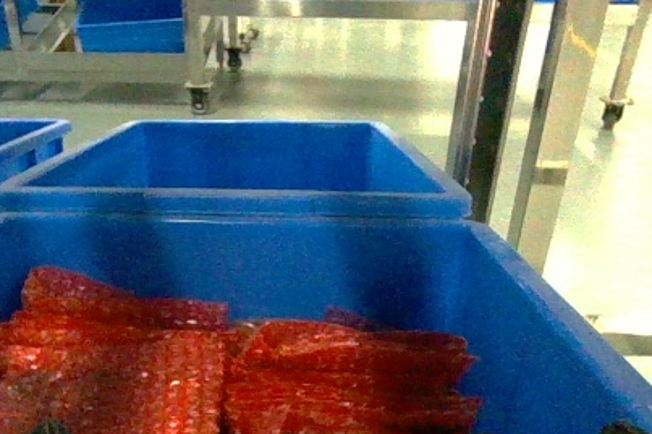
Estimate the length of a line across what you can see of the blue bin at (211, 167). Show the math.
Actual size ≈ 35.3 cm
Edge pixels: (39, 165), (442, 170)
Apparent size = sqrt((442 - 39)^2 + (170 - 165)^2) = 403 px
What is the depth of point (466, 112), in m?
0.707
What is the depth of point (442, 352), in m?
0.388
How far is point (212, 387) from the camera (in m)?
0.360
